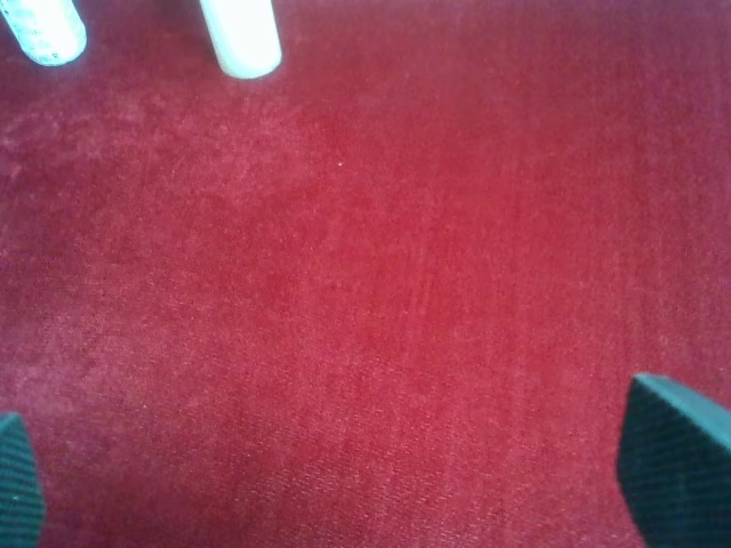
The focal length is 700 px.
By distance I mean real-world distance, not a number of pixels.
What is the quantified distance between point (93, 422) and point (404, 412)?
0.561ft

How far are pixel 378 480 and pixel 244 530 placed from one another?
0.071 m

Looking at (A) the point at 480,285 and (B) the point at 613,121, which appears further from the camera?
(B) the point at 613,121

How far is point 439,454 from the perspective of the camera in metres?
0.366

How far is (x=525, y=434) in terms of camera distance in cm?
37.0

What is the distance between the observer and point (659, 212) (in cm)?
44.2

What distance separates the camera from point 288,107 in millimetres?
512

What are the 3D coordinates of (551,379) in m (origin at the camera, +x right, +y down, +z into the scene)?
(0.098, 0.050, 0.385)

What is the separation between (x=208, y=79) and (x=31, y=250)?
18.2 cm

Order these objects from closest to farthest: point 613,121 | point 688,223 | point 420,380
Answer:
1. point 420,380
2. point 688,223
3. point 613,121

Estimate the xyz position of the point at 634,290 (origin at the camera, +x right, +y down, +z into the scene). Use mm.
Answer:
(153, 1, 412)

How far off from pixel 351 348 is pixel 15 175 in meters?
0.276

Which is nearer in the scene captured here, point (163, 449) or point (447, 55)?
point (163, 449)

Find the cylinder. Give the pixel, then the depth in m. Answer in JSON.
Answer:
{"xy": [242, 37], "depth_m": 0.505}

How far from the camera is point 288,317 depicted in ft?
1.365

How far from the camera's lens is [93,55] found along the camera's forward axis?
55.6cm

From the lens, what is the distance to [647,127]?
48.1cm

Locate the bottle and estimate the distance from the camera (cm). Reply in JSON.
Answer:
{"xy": [45, 32], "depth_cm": 53.4}

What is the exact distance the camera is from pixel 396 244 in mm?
440
